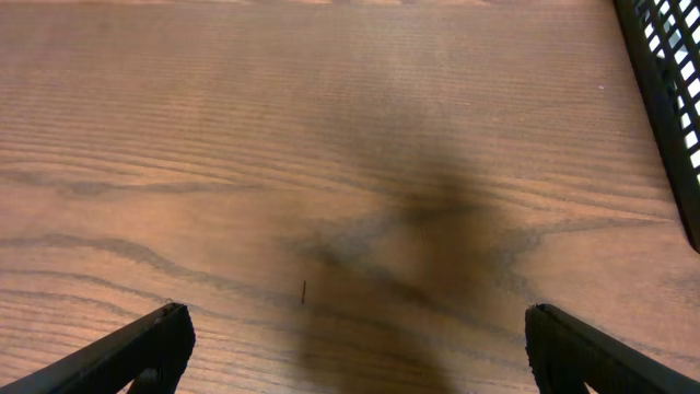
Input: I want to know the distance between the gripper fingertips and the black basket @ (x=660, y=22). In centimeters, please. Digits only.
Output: 28.1
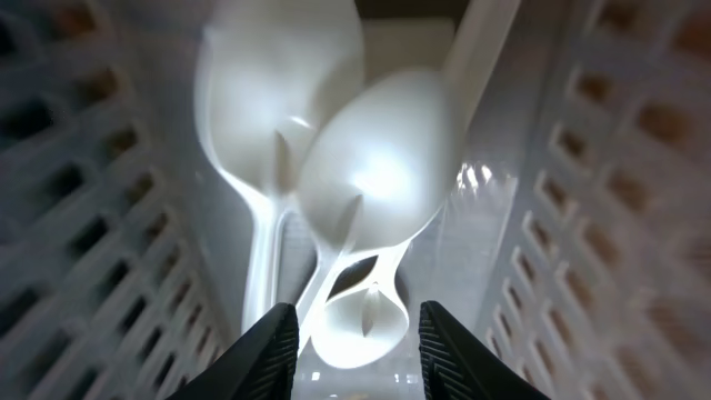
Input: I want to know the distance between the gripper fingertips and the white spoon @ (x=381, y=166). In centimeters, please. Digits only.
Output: 4.4
